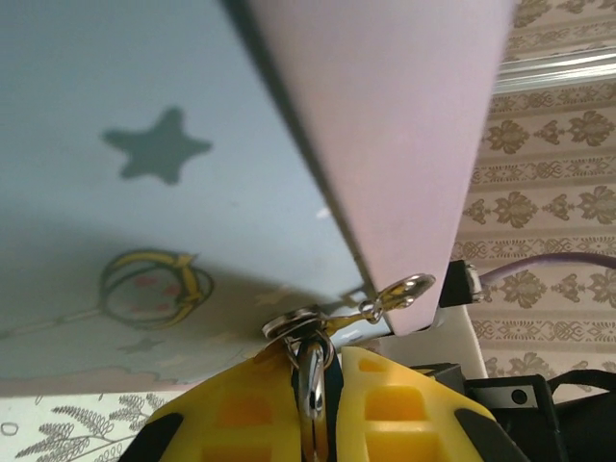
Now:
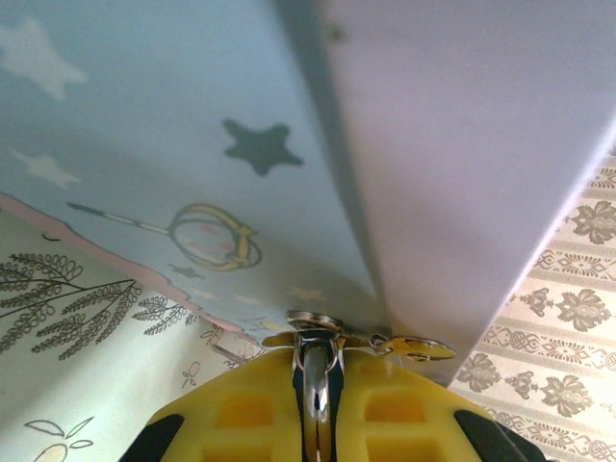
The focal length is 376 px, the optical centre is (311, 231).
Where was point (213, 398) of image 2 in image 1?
on the gripper
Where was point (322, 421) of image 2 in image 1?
moved
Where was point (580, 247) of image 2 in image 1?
[514, 314]
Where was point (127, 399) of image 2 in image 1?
out of view
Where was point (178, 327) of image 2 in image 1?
out of view
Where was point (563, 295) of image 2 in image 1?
[510, 361]
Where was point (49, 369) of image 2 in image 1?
out of view
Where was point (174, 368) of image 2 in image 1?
out of view
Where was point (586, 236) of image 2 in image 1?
[516, 302]
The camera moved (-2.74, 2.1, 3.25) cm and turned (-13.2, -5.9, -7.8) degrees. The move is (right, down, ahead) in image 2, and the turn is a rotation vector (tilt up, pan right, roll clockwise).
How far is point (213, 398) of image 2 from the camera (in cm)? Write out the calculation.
Match in image 1: it moves with the camera, so can't triangulate
Estimated depth ≈ 6.9 cm
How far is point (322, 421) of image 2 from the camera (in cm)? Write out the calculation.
Match in image 1: it moved, so can't triangulate
Estimated depth ≈ 6.7 cm
